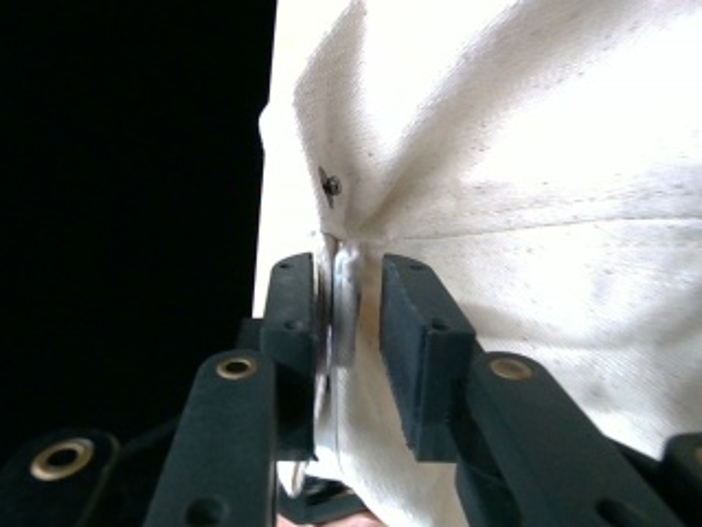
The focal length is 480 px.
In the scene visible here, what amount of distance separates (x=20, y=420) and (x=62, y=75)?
2.337 ft

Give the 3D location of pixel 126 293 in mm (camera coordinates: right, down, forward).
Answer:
(-494, 65, 1003)

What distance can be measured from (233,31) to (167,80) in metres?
0.19

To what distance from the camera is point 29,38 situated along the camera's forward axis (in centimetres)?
87.3

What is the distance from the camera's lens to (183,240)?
1.05 metres

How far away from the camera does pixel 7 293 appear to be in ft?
2.93

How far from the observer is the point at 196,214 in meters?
1.06

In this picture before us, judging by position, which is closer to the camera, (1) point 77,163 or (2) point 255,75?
(1) point 77,163

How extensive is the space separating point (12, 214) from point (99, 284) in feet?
0.71

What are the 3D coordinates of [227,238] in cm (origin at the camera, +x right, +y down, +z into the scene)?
(-29.3, -5.9, 110.1)

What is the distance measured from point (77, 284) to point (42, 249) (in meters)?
0.10

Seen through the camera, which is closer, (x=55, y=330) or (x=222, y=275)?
(x=55, y=330)

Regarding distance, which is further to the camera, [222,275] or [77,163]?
[222,275]

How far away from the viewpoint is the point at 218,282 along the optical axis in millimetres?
1102

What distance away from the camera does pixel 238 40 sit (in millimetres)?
1061

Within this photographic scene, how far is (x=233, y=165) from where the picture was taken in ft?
3.58

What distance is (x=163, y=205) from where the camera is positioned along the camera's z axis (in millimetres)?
1024

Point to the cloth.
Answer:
[553, 220]
